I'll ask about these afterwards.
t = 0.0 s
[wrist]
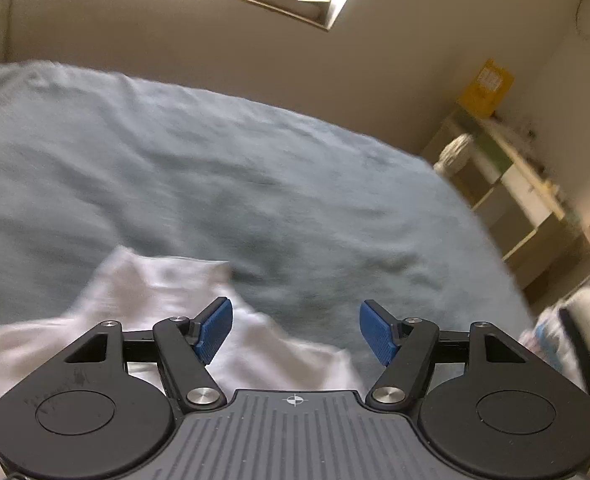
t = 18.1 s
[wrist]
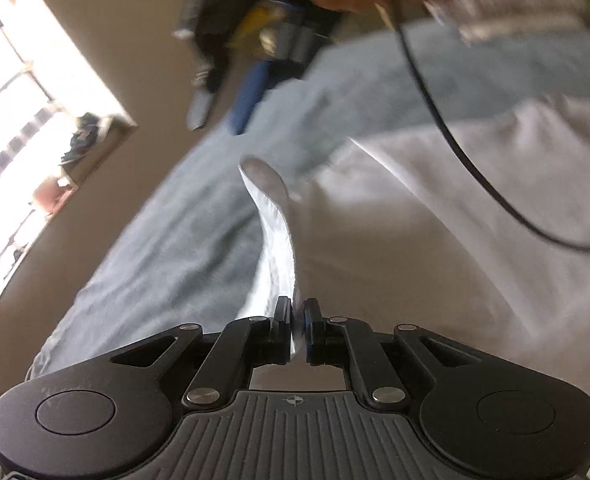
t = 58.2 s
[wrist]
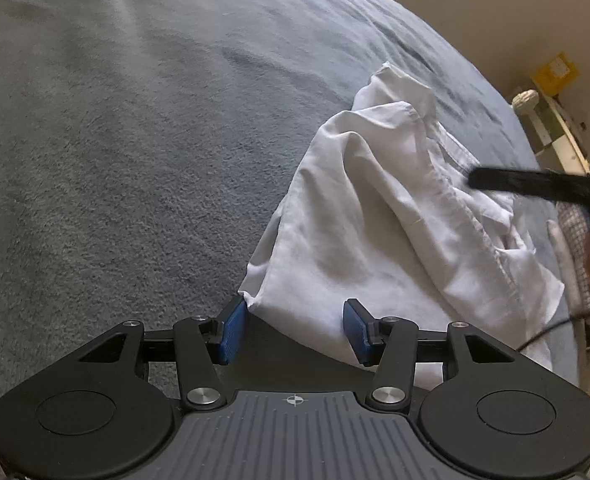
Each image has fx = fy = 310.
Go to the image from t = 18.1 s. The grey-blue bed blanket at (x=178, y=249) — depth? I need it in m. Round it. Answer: 0.42
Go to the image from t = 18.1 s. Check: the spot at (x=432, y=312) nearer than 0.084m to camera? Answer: Nope.
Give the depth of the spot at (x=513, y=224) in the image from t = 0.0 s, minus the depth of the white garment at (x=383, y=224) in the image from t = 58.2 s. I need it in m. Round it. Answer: 0.91
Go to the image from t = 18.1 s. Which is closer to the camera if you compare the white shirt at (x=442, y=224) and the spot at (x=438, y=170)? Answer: white shirt at (x=442, y=224)
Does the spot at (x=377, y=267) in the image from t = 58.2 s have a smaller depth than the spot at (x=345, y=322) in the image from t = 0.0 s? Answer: Yep.
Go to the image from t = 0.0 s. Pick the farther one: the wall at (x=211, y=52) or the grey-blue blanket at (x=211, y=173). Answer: wall
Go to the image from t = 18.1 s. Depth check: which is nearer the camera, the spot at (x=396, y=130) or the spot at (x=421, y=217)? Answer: spot at (x=421, y=217)
